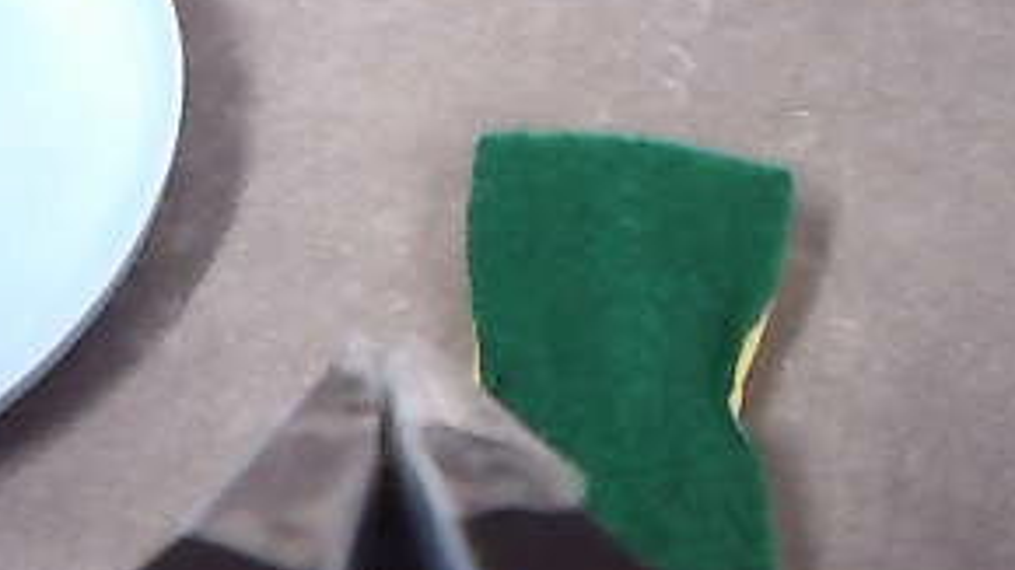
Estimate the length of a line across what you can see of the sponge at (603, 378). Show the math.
Real span ≈ 5.1 cm
Endpoints: (480, 373), (742, 385)
Span in the image = √((742 − 480)² + (385 − 373)²) = 262 px
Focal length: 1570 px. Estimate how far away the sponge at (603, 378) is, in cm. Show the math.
Distance = focal length × real span ÷ span in the image = 1570 × 5.1 ÷ 262 = 30.6 cm
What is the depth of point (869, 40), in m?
0.385
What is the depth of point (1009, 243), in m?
0.347
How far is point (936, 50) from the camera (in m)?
0.381
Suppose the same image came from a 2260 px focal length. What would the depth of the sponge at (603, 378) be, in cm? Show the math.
Distance = focal length × real span ÷ span in the image = 2260 × 5.1 ÷ 262 = 44.0 cm
